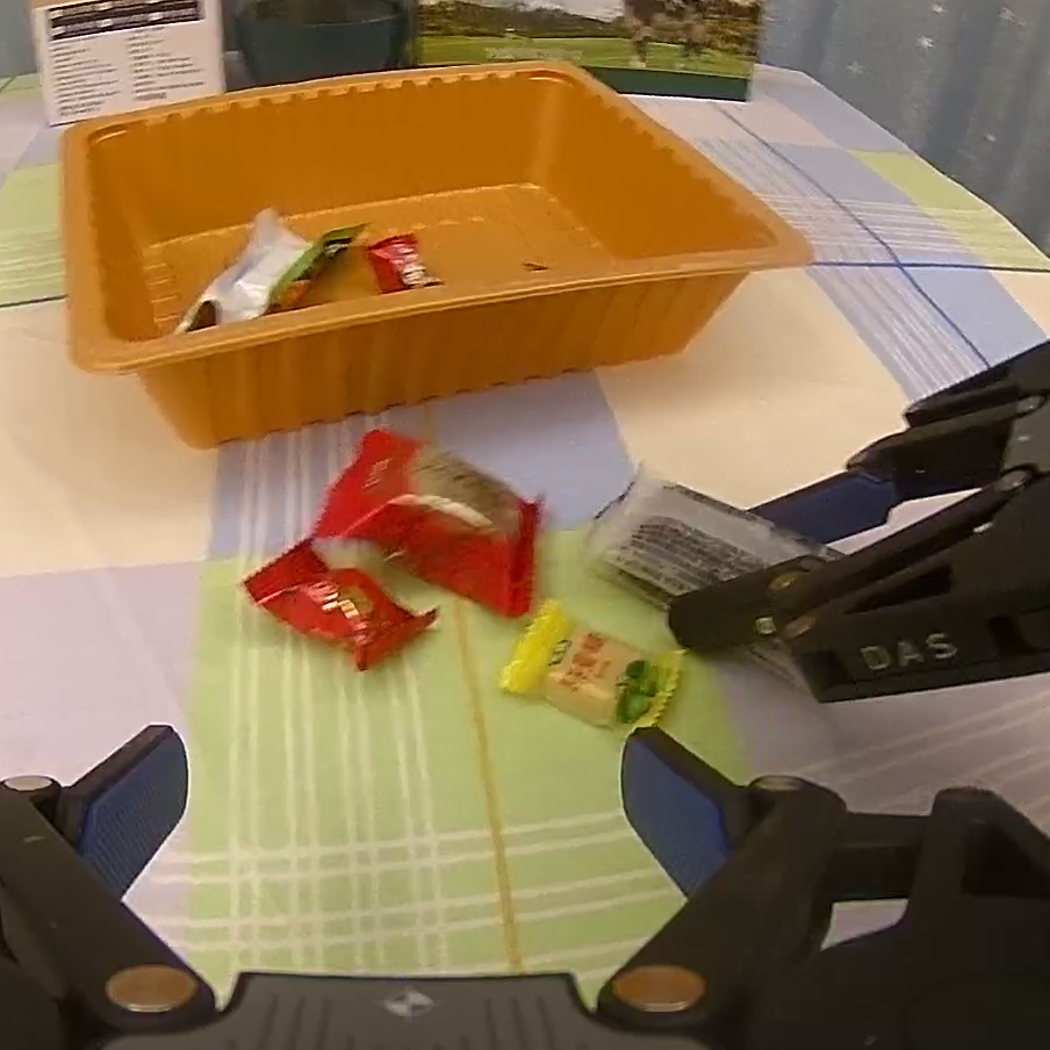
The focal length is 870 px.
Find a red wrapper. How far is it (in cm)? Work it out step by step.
Position in the image: (464, 531)
Endpoints: (338, 477), (533, 557)
Apparent size = √((533 − 338)² + (557 − 477)²) = 211 px
Physical size ≈ 6.2 cm
Distance = focal length × physical size / apparent size = 870 × 6.2 / 211 = 25.6 cm
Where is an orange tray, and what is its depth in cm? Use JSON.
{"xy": [580, 237], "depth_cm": 41.6}
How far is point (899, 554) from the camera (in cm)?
16.7
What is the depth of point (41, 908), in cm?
6.9
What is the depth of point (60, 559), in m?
0.269
